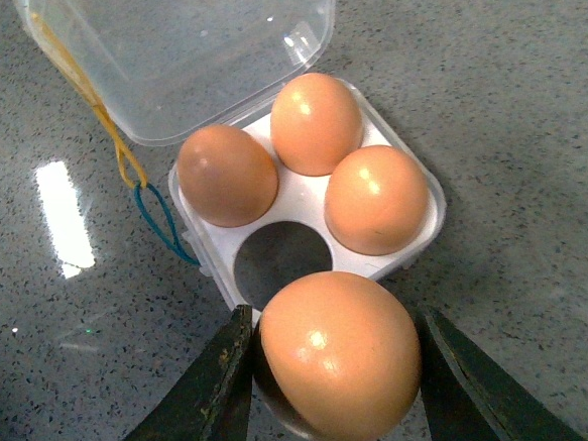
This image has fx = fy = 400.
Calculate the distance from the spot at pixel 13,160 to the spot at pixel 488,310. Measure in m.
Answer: Around 0.296 m.
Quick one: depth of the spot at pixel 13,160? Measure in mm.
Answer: Roughly 263 mm.
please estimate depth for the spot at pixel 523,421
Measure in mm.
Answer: That's 62 mm.
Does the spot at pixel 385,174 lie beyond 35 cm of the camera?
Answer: no
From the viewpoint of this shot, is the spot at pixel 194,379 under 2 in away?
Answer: no
